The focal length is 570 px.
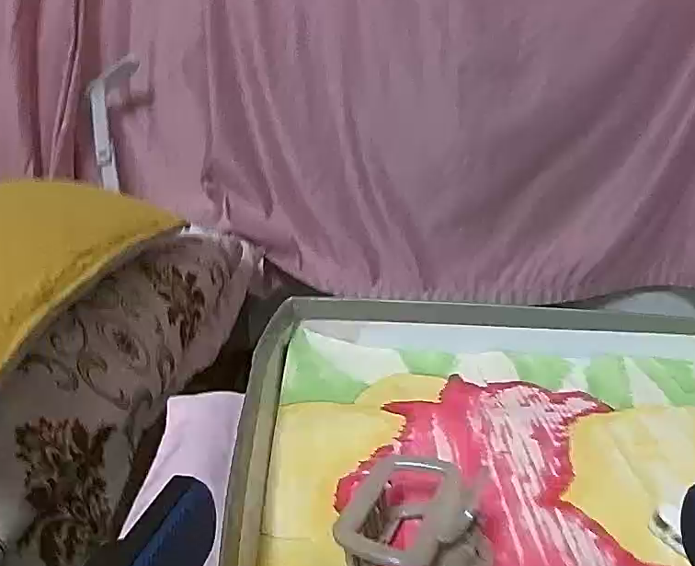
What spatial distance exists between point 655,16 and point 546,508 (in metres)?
1.283

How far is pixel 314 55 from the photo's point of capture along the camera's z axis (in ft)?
3.966

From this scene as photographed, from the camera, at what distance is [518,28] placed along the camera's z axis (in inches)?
44.21

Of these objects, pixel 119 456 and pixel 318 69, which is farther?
pixel 318 69

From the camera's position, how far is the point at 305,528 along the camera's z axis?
8.62 inches

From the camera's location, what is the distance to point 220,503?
233mm

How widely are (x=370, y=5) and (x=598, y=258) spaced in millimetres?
822

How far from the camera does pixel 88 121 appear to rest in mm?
1242

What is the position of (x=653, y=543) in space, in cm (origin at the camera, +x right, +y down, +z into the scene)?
(13.2, 11.6, 20.4)

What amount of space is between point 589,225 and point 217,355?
92.5 cm

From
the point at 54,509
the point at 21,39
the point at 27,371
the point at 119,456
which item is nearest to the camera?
the point at 54,509

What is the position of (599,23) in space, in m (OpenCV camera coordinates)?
(0.546, -0.606, 1.100)

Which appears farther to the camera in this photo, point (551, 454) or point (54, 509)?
point (54, 509)

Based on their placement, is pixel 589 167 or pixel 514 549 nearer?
pixel 514 549

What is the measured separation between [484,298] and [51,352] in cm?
107.9

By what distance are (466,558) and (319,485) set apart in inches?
3.35

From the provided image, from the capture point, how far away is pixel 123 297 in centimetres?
68.9

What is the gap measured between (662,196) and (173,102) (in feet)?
4.009

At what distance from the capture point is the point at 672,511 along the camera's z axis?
0.221 metres

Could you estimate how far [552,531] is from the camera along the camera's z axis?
21.8 centimetres

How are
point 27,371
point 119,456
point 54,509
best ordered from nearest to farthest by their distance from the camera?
point 54,509
point 27,371
point 119,456

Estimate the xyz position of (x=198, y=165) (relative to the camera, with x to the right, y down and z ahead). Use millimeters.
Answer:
(-366, -283, 1318)

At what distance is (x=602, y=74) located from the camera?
114.7 centimetres
